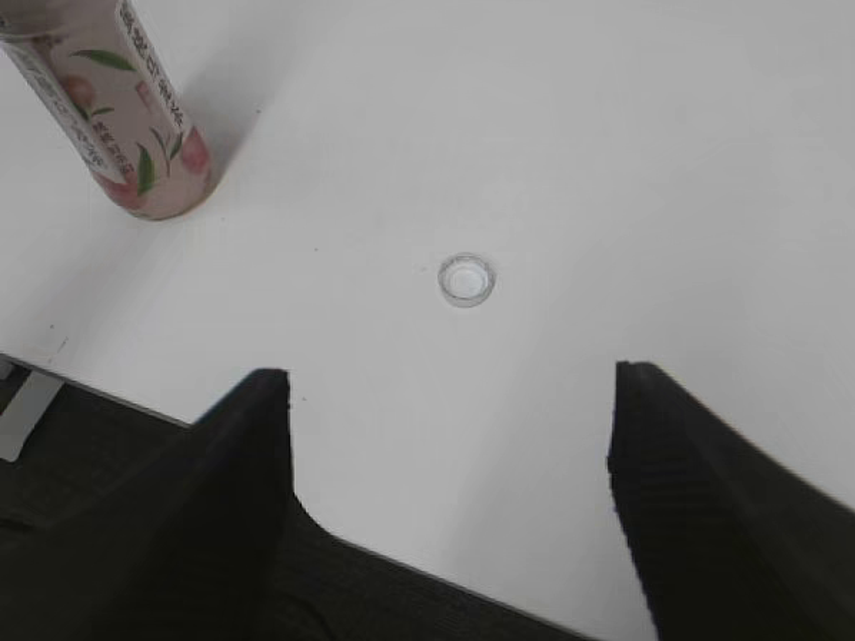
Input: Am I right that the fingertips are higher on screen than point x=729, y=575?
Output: yes
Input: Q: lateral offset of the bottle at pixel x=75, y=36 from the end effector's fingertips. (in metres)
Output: 0.166 m to the left
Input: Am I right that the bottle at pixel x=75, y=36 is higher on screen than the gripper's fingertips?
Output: yes
